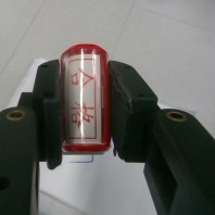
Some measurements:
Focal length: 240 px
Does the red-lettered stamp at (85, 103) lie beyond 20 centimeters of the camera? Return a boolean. false
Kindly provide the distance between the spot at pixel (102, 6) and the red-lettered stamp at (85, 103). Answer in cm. roughly 18.9 centimeters
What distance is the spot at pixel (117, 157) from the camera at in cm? roughly 19.7 centimeters
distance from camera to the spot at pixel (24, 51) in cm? roughly 22.2 centimeters
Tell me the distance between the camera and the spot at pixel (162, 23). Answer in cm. roughly 25.9 centimeters
